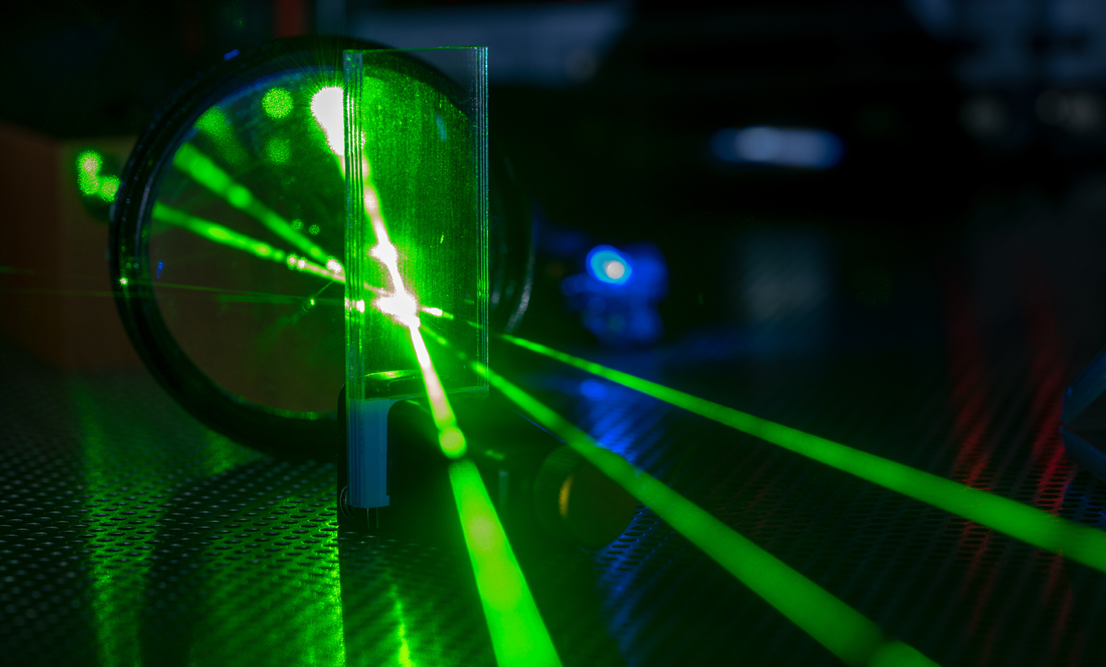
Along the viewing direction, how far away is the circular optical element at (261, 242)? I'd say 31.5 cm.
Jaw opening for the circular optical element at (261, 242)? Maybe 8.8 cm.
